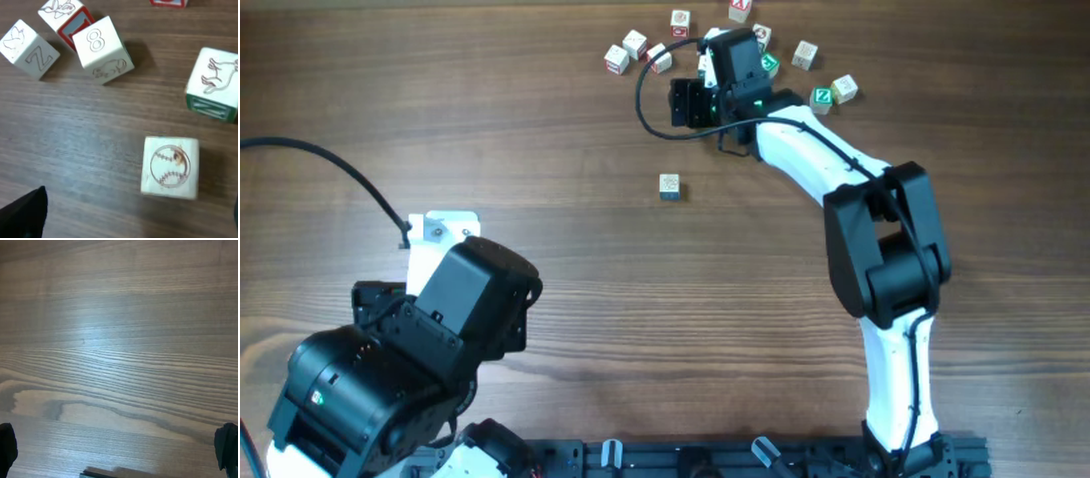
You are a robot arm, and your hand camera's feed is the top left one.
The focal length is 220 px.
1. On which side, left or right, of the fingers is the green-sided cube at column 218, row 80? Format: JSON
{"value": "right"}
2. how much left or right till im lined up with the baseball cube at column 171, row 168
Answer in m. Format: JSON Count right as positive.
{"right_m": 0.016}
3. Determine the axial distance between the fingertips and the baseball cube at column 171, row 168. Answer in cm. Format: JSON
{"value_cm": 2.2}
